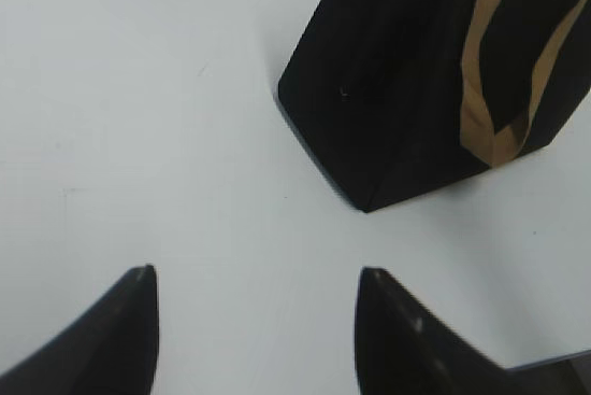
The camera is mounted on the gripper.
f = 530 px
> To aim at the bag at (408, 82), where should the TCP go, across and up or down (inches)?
right: 4 inches / up: 0 inches
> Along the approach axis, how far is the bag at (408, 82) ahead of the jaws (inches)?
about 10 inches
